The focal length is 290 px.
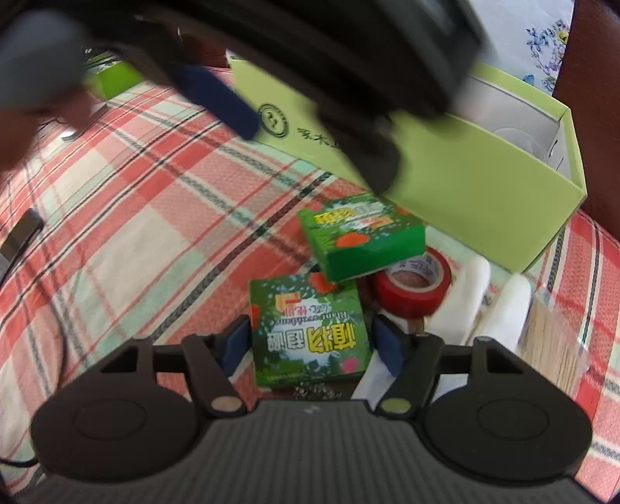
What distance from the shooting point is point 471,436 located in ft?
0.136

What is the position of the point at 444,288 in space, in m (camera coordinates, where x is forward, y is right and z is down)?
(0.144, 0.073, 0.020)

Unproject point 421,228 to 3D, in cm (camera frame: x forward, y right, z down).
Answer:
(14.4, 5.9, -1.2)

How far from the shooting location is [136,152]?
27.6cm

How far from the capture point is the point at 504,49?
172 mm

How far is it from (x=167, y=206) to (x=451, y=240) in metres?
0.227

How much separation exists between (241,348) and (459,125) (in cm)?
15.3

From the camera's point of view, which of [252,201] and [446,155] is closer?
[446,155]

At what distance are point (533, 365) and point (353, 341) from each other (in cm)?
12.6

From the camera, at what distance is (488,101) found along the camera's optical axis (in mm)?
218

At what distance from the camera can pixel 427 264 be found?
0.158 m

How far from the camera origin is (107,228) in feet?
0.704

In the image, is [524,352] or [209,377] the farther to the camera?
[524,352]

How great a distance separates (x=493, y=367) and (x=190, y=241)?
199 mm

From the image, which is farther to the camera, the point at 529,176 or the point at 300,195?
the point at 300,195

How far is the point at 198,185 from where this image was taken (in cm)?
23.3

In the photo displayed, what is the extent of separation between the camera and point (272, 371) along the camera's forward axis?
0.381 feet

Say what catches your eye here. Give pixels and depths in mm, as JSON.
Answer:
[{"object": "plaid cloth", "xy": [136, 202], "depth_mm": 230}, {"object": "red tape roll", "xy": [413, 289], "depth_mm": 146}]
